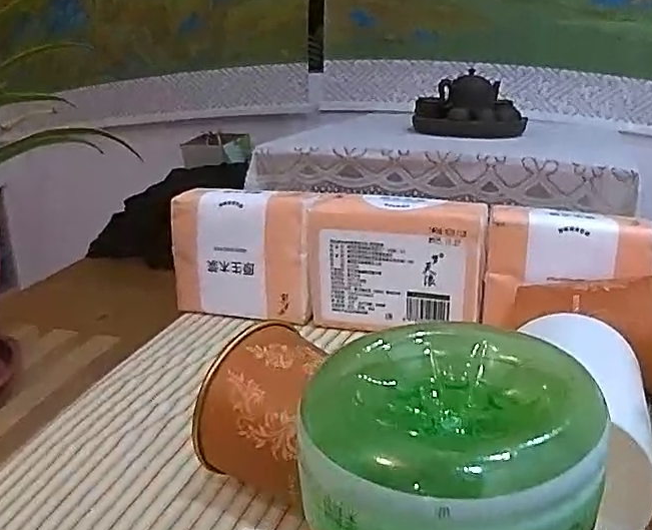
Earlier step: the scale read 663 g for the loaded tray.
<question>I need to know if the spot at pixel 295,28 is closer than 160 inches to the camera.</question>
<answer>Yep.</answer>
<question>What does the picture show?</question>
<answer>An upside-down green bottle and paper cups lie on a ribbed mat in front of three orange tissue packs, with a dark teapot set on a lace-covered table behind.</answer>
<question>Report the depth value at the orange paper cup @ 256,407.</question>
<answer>9.2 inches.</answer>
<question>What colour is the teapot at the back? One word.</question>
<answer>Black</answer>
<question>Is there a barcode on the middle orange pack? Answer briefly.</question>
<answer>Yes, there is.</answer>
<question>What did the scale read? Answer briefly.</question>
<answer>663 g</answer>
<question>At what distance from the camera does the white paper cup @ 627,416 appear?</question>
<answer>7.6 inches.</answer>
